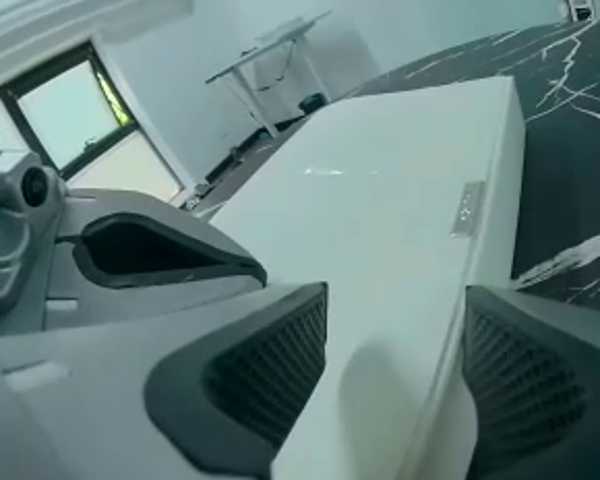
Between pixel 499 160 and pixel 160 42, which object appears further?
pixel 160 42

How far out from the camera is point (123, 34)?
2.36 meters

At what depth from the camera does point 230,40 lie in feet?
8.64

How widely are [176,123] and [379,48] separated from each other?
1998 mm

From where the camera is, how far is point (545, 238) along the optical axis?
0.15 metres

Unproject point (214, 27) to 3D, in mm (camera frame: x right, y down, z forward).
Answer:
(-949, -1932, 2631)

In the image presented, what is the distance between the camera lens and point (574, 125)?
17.9 centimetres

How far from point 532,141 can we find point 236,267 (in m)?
0.24

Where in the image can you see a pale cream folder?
(383,185)

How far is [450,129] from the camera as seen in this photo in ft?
0.50

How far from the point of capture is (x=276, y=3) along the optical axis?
207.2 centimetres

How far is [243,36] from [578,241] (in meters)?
3.07

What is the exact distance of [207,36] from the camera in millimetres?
2753

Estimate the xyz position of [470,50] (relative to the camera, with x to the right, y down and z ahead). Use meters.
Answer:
(0.287, -0.321, 0.416)

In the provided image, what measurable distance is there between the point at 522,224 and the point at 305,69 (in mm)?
2734

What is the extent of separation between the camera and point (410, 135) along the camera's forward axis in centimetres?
16.8

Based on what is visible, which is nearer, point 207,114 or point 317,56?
point 317,56

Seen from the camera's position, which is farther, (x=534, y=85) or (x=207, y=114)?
(x=207, y=114)
